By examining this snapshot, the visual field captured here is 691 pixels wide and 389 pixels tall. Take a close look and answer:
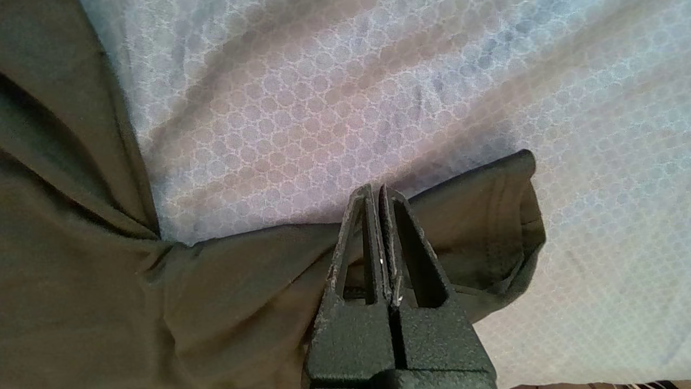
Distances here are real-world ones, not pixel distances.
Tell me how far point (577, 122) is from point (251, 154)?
16.5 cm

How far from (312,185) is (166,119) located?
6.7cm

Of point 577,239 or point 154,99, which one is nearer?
point 154,99

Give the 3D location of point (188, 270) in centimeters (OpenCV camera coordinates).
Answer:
(-7.0, 3.4, 15.3)

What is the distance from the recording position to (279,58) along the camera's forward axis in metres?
0.144

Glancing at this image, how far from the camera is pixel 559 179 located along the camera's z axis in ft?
0.621

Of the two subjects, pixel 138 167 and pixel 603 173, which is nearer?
pixel 138 167

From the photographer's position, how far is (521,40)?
152mm

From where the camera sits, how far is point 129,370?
178 millimetres

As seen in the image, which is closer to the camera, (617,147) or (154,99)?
(154,99)

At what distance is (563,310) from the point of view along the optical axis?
236mm

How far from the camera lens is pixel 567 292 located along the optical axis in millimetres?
228

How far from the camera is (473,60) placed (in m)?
0.154

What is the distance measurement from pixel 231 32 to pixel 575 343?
0.988 feet

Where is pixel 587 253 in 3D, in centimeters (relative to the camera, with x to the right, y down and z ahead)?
(15.1, 3.6, 21.6)

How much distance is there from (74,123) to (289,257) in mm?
97

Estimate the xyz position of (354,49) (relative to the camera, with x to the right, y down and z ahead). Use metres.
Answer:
(0.004, -0.061, 0.147)

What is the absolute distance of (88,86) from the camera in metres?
0.124

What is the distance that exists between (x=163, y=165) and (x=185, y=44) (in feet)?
0.175

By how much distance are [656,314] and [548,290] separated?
10.4cm

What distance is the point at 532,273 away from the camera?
178 millimetres
